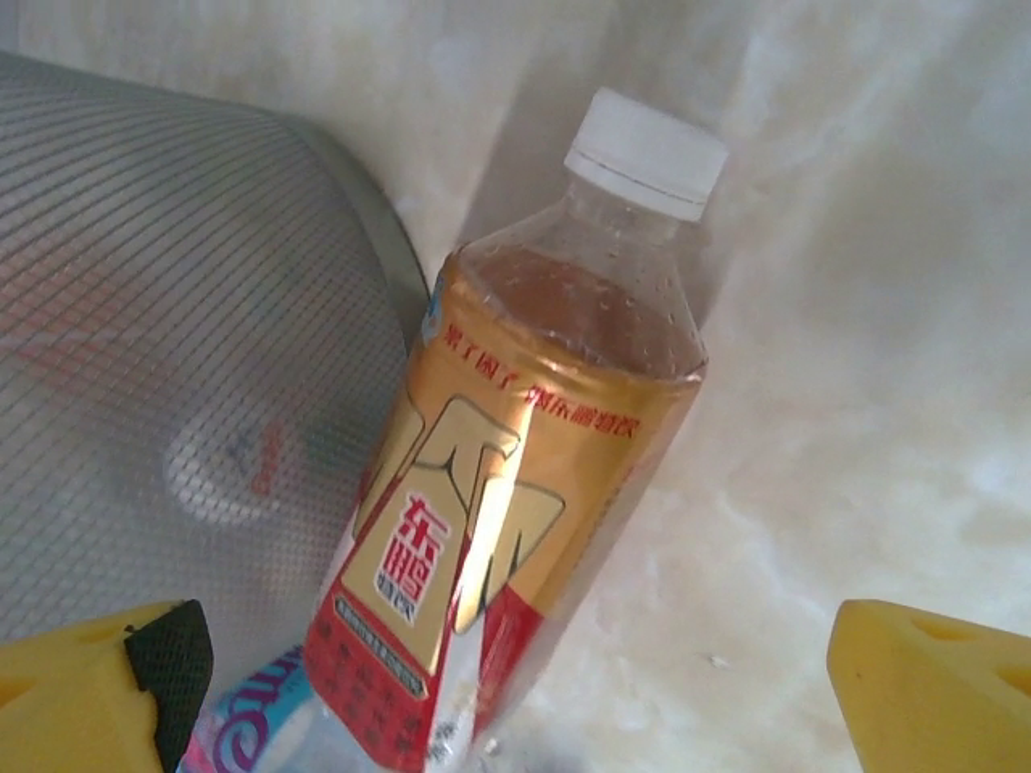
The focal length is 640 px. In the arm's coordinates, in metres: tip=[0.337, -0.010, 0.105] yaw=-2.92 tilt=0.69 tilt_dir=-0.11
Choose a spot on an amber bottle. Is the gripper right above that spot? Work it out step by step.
Amber bottle: at (516, 466)
Where the gripper would land: (737, 461)
Gap right in the picture ≈ -0.024 m
Gap up in the picture ≈ 0.013 m
Picture right, in the arm's axes = (cos(yaw), sin(yaw)) = (cos(-2.92), sin(-2.92)) = (-0.976, -0.220)
Picture up, in the arm's axes = (-sin(yaw), cos(yaw)) = (0.220, -0.976)
Move = gap right × picture right + gap up × picture up = -0.024 × (-0.976, -0.220) + 0.013 × (0.220, -0.976) = (0.026, -0.007) m
Goal = tip + move = (0.337, -0.010) + (0.026, -0.007) = (0.363, -0.017) m
Distance to move = √(0.026² + (-0.007)²) = 0.027 m
Lined up (within 0.02 m)? 0.027 ≥ 0.02, so no
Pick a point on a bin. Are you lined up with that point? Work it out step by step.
Bin: at (161, 322)
Where the gripper would land: (737, 461)
Gap right in the picture ≈ -0.102 m
Gap up in the picture ≈ 0.038 m
Picture right, in the arm's axes = (cos(yaw), sin(yaw)) = (cos(-2.92), sin(-2.92)) = (-0.976, -0.220)
Picture up, in the arm's axes = (-sin(yaw), cos(yaw)) = (0.220, -0.976)
Move = gap right × picture right + gap up × picture up = -0.102 × (-0.976, -0.220) + 0.038 × (0.220, -0.976) = (0.108, -0.015) m
Goal = tip + move = (0.337, -0.010) + (0.108, -0.015) = (0.445, -0.025) m
Distance to move = √(0.108² + (-0.015)²) = 0.109 m
Lined up (within 0.02 m)? 0.109 ≥ 0.02, so no
